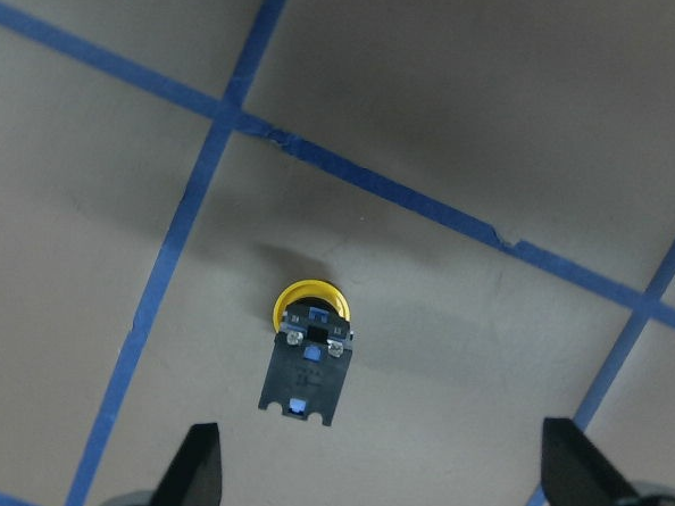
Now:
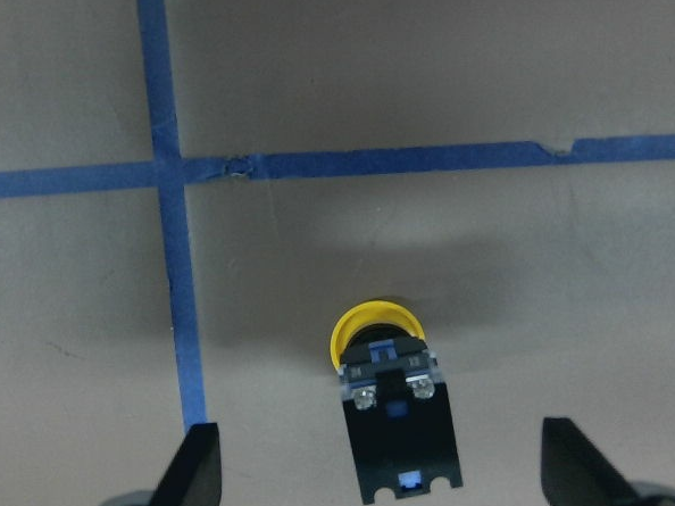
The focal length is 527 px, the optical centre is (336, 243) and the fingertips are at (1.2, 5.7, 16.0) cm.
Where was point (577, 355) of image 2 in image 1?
[449, 391]
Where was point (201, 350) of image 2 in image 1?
[181, 256]
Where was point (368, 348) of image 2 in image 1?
[309, 309]
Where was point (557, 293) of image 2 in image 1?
[456, 341]
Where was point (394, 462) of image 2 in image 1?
[293, 389]
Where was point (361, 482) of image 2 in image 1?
[264, 392]
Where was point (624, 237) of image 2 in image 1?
[522, 324]
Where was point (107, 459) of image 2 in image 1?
[66, 303]
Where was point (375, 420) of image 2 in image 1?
[294, 355]
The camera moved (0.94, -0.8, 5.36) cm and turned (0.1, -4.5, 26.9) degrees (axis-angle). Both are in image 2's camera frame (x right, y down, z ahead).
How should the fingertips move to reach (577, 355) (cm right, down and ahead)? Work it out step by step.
In image 1: (449, 391)
Lens distortion: small
Without the rotation = (449, 391) rotated by (-0.1, 4.5, -26.9) degrees = (549, 317)
Parallax in y = 317 − 355 = -38 px
Pixels from centre = 317 − 243 = 74 px
Depth = (focal length × move down − pixels from centre × move ahead) / parallax = (527 × (-0.8) − 74 × 5.36) / (-38) = (-421.6 − 396.64) / (-38) = -818.24 / (-38) = 21.5 cm
Right of the camera = (x − centre x) × depth / focal length = (577 − 336) × 21.5 / 527 = 9.8 cm
Down from the camera = (y − centre y) × depth / focal length = (355 − 243) × 21.5 / 527 = 4.6 cm
Offset = (right, down, depth) − fingertips = (9.8, 4.6, 21.5) − (1.2, 5.7, 16.0) = (8.6, -1.1, 5.5) cm
Between the fingers? no
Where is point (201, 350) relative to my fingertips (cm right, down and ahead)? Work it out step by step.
In image 1: (181, 256)
Lens distortion: small
Without the rotation = (181, 256) rotated by (-0.1, 4.5, -26.9) degrees = (246, 315)
Parallax in x = 246 − 201 = 45 px
Pixels from centre = 246 − 336 = -90 px
Depth = (focal length × move right − pixels from centre × move ahead) / parallax = (527 × 0.94 − (-90) × 5.36) / 45 = (495.38 − (-482.4)) / 45 = 977.78 / 45 = 21.7 cm
Right of the camera = (x − centre x) × depth / focal length = (201 − 336) × 21.7 / 527 = -5.6 cm
Down from the camera = (y − centre y) × depth / focal length = (350 − 243) × 21.7 / 527 = 4.4 cm
Offset = (right, down, depth) − fingertips = (-5.6, 4.4, 21.7) − (1.2, 5.7, 16.0) = (-6.8, -1.3, 5.7) cm
Between the fingers? no
